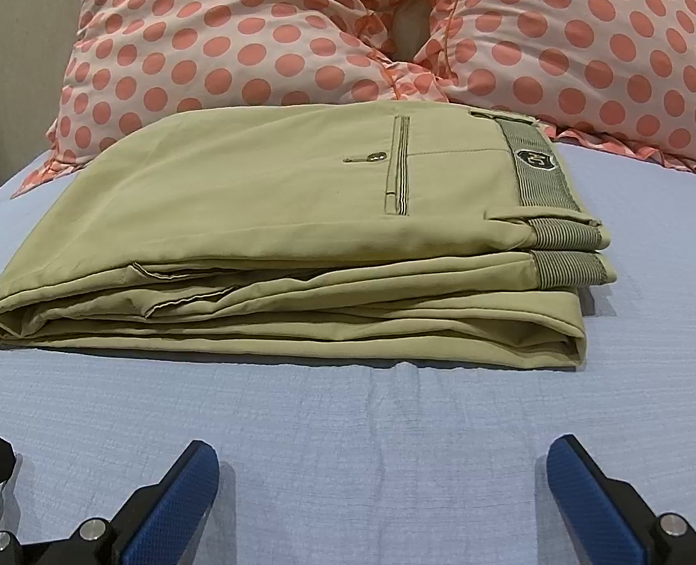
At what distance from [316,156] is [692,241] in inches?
9.97

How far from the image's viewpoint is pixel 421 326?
137 millimetres

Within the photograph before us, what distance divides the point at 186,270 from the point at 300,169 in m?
0.101

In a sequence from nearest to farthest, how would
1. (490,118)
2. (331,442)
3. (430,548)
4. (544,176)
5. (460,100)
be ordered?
(430,548) < (331,442) < (544,176) < (490,118) < (460,100)

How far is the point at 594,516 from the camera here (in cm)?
6.4

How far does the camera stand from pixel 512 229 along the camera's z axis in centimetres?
14.4

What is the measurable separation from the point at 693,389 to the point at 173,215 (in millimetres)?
257

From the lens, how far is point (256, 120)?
0.286 m

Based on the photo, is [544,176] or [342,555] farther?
[544,176]

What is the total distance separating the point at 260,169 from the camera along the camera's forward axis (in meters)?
0.227

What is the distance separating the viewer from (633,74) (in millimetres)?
261

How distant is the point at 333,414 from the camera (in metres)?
0.122

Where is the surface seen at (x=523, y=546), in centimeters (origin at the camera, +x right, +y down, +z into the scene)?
(4.7, 7.1, 8.2)

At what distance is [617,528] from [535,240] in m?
0.111

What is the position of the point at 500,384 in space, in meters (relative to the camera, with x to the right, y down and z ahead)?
(0.052, 0.034, 0.125)

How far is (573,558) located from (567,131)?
35.8 centimetres

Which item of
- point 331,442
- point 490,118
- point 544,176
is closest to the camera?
point 331,442

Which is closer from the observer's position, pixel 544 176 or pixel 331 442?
pixel 331 442

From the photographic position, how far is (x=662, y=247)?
0.596 feet

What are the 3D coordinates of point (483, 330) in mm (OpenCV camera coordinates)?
(48, 16, 133)

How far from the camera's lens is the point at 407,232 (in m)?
0.145

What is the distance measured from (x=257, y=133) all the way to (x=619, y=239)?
24.6cm

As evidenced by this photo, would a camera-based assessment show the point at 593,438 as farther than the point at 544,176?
No
